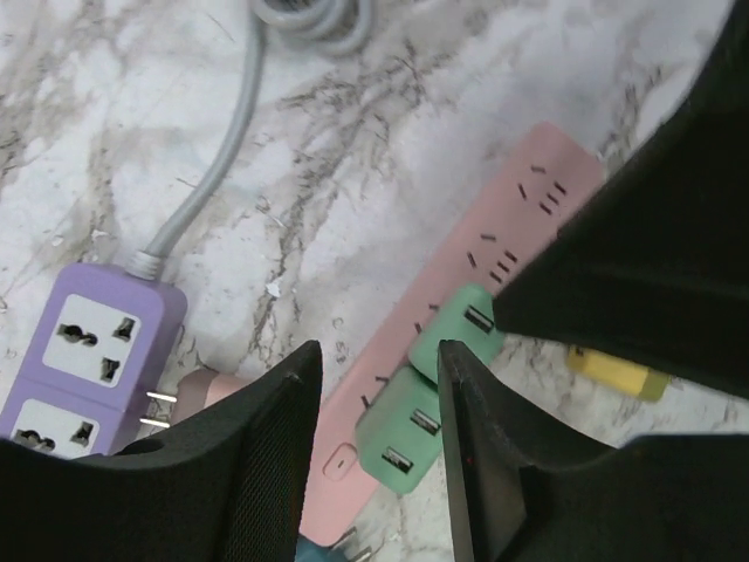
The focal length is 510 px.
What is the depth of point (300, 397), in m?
0.109
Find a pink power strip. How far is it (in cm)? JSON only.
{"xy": [550, 178], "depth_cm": 24.8}
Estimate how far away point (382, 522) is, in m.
0.267
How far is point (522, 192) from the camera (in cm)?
24.6
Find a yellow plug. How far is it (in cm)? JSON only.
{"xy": [625, 379], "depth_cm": 25.3}
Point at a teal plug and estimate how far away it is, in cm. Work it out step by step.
Pixel: (464, 319)
Endpoints: (437, 315), (485, 363)
Size in the image = √((485 − 437)² + (363 − 315)²) = 68 px
True size ≈ 2.6 cm
Distance = focal length × true size / size in the image = 510 × 2.6 / 68 = 19.5 cm
